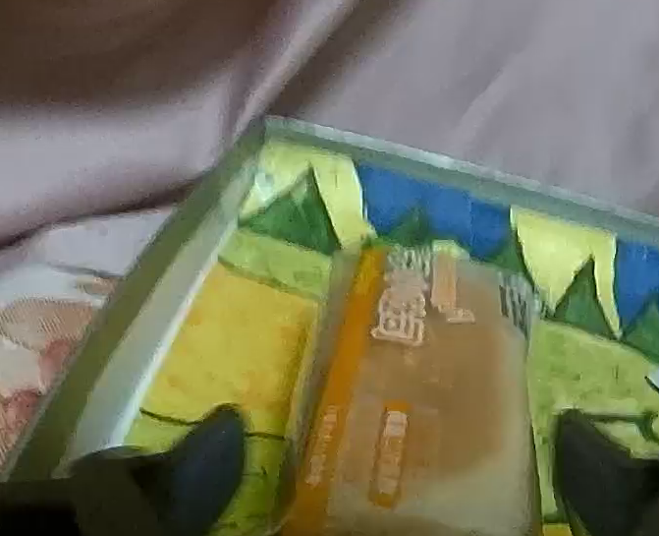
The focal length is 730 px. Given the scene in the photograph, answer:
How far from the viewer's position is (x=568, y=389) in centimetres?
24.3

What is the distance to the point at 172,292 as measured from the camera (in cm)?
22.4

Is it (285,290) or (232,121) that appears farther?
(232,121)

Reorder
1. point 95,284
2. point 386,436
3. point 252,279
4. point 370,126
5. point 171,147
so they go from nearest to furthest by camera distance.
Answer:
point 386,436
point 95,284
point 252,279
point 171,147
point 370,126

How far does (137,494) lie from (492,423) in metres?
0.072

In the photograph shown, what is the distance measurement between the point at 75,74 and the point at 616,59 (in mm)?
277

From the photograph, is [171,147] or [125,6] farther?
[171,147]

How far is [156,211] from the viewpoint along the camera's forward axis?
0.303 m

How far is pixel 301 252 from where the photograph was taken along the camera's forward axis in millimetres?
292

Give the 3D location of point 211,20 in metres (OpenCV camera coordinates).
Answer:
(-0.050, -0.102, 0.291)

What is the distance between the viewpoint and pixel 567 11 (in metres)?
0.365

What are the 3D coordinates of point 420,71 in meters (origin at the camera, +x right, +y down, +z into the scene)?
(0.048, -0.104, 0.379)

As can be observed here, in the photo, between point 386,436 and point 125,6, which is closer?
point 386,436

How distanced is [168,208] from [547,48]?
0.218m

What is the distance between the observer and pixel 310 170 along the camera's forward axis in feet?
1.048

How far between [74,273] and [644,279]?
246mm

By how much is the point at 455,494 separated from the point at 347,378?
31 mm

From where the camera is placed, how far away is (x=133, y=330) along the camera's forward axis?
7.53 inches

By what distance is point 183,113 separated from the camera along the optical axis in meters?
0.308

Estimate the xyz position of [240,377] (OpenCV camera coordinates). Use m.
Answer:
(-0.026, 0.032, 0.212)

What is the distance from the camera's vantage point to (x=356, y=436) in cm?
12.5

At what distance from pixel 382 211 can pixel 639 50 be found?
7.05 inches

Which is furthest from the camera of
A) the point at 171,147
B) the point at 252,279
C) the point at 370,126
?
the point at 370,126
